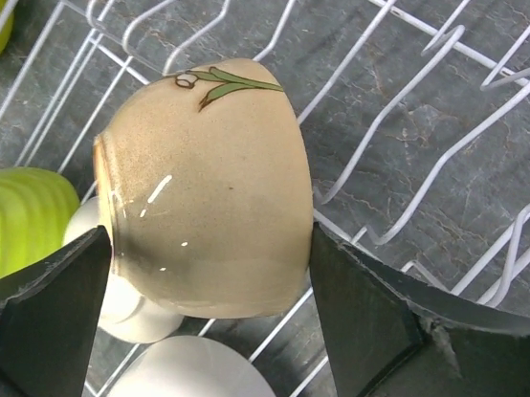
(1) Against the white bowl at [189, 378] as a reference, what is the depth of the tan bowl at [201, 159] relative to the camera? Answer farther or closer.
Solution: Closer.
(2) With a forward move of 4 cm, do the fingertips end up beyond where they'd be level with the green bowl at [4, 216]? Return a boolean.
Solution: False
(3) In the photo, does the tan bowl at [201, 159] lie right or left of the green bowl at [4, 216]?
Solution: Right.
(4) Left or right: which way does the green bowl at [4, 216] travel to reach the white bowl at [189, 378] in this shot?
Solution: Right.
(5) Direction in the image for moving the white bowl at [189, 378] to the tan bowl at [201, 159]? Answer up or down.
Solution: Up.
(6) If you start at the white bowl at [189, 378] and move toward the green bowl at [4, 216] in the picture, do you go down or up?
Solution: Up.
